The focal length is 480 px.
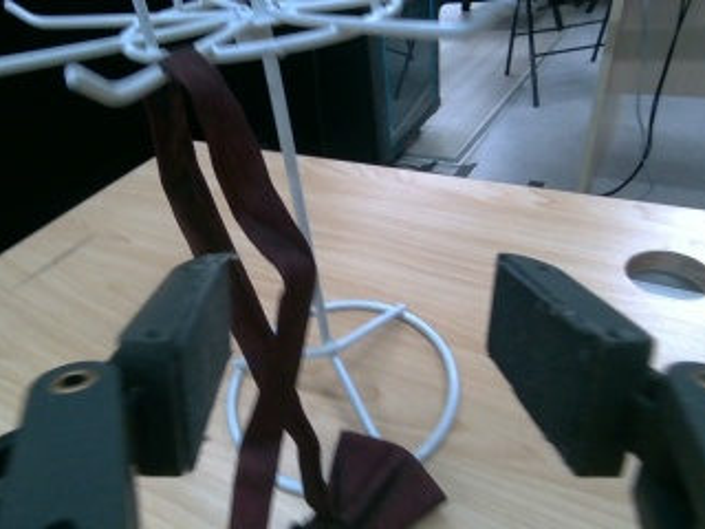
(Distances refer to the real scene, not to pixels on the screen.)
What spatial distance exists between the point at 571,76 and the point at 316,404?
2.402 meters

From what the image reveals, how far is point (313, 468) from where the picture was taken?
19.1cm

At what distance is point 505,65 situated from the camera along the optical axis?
8.139 ft

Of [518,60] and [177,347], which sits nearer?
[177,347]

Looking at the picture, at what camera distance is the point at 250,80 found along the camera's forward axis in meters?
1.361

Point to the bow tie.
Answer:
[294,300]

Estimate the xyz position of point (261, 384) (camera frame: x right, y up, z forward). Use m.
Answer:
(-0.029, -0.037, 0.148)

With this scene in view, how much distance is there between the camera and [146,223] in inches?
18.40

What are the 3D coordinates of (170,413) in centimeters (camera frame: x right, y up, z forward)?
(-2.6, -2.2, 6.8)

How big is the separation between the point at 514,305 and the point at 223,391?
9.36 inches

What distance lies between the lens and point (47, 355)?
0.337m

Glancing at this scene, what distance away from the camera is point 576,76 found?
223.0cm

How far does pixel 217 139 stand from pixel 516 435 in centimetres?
21.3

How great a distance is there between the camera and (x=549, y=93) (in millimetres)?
2144

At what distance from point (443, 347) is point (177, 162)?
20.9cm

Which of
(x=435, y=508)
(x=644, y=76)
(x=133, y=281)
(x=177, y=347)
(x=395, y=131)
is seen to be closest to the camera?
(x=177, y=347)

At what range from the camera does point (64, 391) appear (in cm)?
6.1

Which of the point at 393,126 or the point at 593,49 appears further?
the point at 593,49
